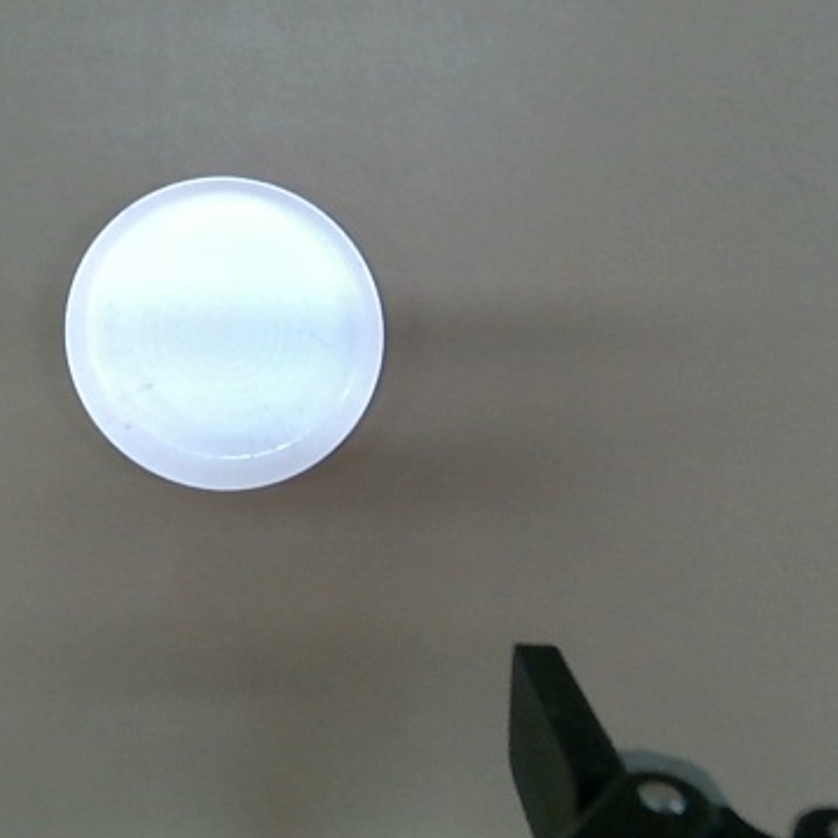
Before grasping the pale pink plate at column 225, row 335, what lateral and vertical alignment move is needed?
Needs 3.7 cm left and 1.6 cm up to point at the pale pink plate.

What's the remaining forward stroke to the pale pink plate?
38.0 cm along the approach axis.

